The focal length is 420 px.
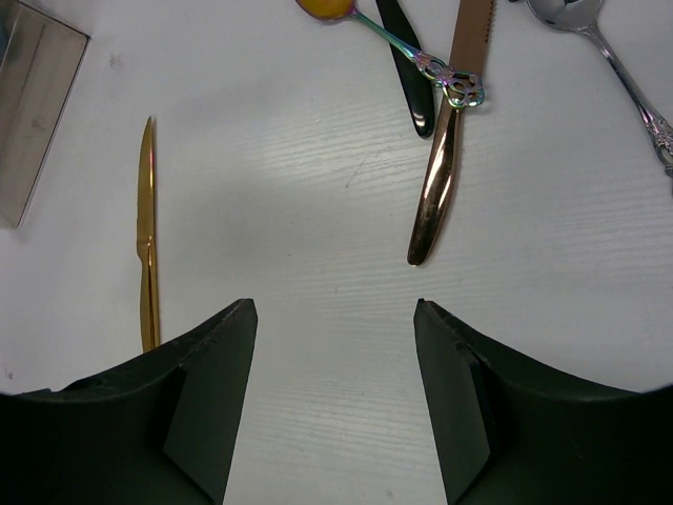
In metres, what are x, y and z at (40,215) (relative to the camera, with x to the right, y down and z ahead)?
(-0.306, -0.037, 0.429)

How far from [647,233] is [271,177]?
0.731 ft

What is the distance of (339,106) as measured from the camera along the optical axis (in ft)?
0.89

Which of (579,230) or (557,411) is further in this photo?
(579,230)

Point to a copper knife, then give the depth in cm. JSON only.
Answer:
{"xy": [447, 158], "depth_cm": 23.6}

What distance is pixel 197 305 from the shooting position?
1.072 ft

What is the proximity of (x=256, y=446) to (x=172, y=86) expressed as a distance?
0.960 ft

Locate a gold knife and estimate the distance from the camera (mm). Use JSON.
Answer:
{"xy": [148, 242], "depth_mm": 349}

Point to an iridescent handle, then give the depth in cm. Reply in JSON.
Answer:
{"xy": [410, 47], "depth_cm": 24.2}

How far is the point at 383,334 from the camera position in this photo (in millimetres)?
256

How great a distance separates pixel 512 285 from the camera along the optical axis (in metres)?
0.22

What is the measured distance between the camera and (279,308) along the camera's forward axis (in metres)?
0.29

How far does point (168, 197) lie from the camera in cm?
34.2

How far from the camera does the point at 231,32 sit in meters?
0.32

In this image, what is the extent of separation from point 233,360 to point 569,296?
0.18 metres

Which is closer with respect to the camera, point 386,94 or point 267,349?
point 386,94

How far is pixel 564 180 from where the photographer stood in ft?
0.70

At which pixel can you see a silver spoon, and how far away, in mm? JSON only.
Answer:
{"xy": [605, 47], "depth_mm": 203}

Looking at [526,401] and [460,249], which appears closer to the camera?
[526,401]

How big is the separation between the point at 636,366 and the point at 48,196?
0.51 metres

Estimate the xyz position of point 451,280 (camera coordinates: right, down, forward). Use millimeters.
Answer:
(68, 17, 238)
